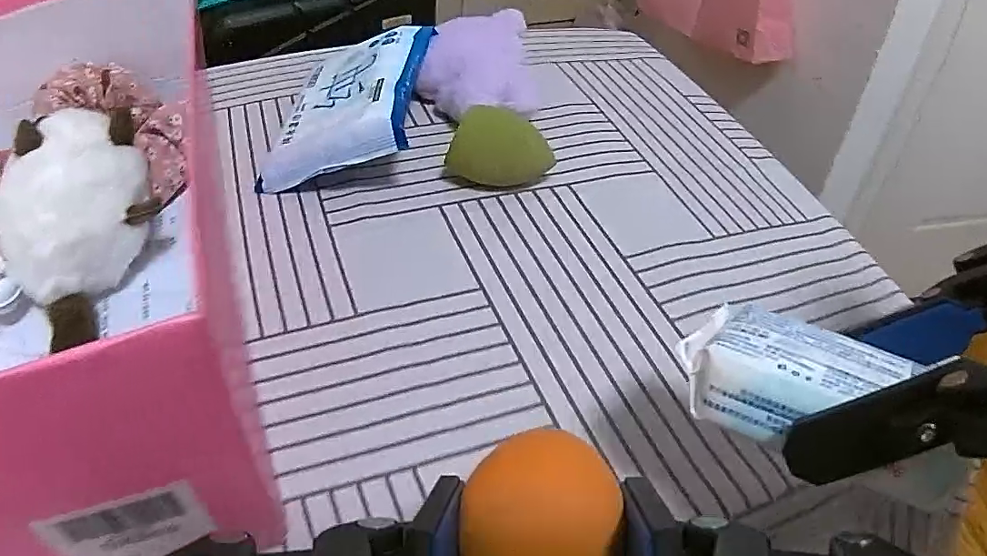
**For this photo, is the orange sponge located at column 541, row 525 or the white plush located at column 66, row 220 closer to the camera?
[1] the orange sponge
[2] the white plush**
1

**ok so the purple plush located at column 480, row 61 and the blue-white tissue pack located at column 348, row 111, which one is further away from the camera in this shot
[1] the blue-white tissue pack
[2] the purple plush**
2

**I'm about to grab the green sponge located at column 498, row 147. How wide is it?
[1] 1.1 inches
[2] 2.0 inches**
2

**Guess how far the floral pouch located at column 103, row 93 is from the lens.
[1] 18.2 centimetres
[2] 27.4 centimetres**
2

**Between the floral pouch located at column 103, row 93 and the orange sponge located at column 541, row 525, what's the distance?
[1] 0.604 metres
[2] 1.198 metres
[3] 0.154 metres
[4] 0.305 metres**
4

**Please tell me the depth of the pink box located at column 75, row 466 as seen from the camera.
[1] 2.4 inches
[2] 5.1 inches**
2

